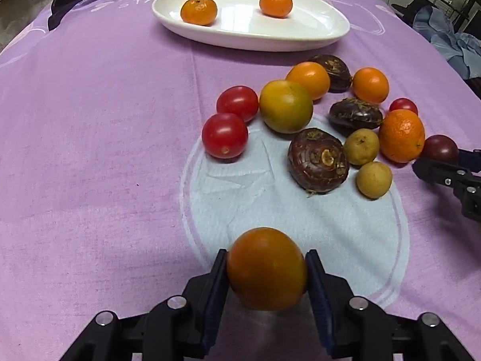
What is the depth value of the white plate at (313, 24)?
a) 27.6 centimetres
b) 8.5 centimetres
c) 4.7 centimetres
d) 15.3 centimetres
a
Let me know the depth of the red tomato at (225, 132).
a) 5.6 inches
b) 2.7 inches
a
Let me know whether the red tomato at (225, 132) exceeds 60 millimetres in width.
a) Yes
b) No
b
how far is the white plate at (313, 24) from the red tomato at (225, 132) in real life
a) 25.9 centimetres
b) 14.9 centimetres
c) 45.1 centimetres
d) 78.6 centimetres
a
